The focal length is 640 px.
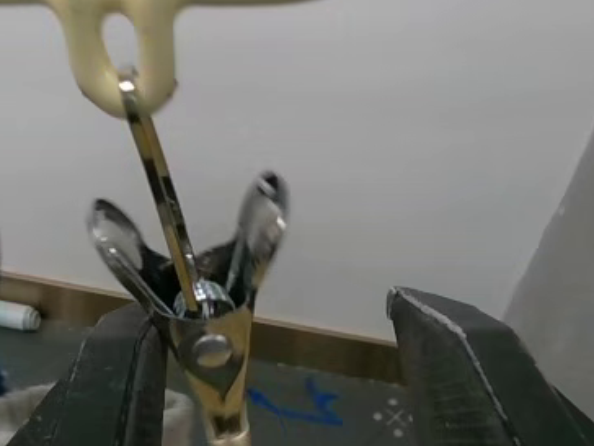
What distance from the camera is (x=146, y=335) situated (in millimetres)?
86

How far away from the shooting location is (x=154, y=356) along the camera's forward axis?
83 millimetres

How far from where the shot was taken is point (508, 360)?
78 millimetres

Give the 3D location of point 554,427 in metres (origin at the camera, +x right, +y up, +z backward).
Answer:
(0.027, -0.022, -0.069)

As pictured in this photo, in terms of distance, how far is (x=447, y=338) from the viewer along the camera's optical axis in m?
0.09

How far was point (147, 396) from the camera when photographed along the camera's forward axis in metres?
0.08

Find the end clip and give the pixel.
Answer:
(201, 298)

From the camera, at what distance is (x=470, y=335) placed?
0.08 m

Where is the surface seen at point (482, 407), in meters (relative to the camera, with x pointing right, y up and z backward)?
(0.021, -0.021, -0.073)

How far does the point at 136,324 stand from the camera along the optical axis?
0.290ft

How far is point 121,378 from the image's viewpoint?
0.242 ft
